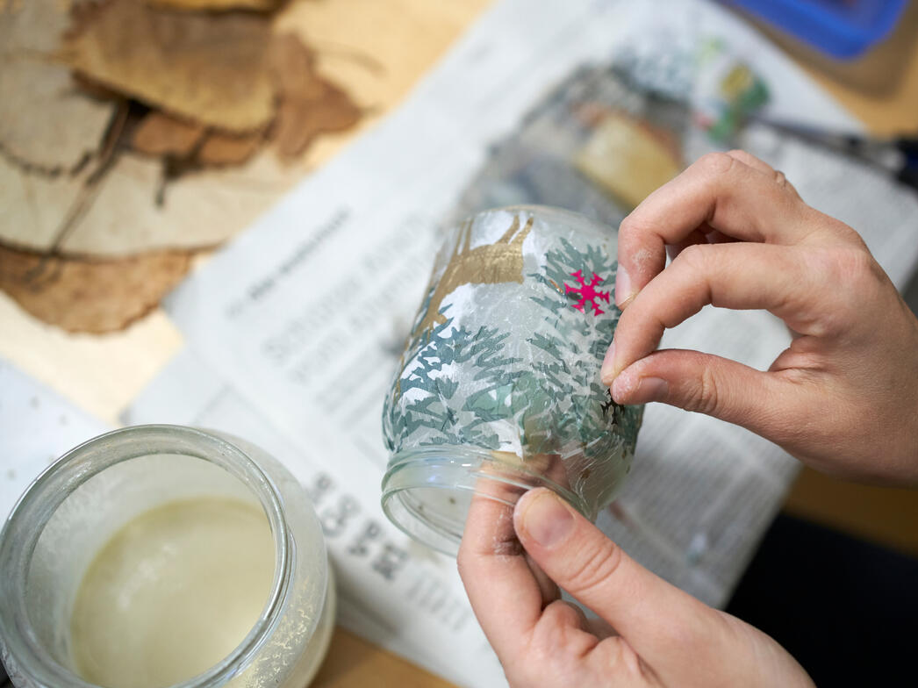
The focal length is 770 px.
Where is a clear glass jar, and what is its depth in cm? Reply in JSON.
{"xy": [507, 376], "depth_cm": 20.8}
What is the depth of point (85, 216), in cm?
32.9
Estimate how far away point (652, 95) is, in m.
0.402
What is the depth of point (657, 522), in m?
0.316
